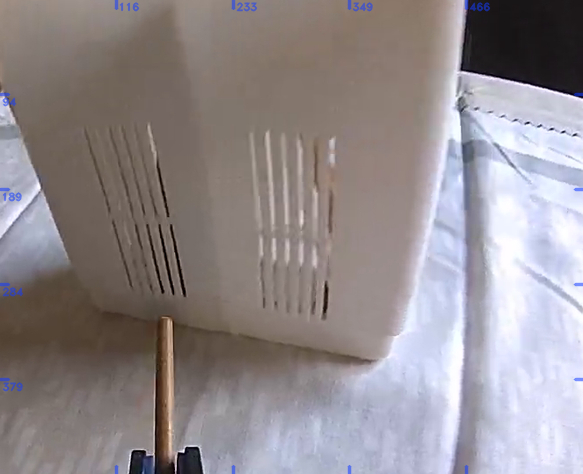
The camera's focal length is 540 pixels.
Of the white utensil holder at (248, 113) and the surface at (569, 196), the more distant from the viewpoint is the surface at (569, 196).
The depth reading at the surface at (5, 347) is 19.9 centimetres.
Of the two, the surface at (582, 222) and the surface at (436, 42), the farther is the surface at (582, 222).
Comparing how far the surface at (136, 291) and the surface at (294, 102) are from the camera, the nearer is the surface at (294, 102).
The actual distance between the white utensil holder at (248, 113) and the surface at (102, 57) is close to 4.1 centimetres.
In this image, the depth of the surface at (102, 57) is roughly 13.1 centimetres.
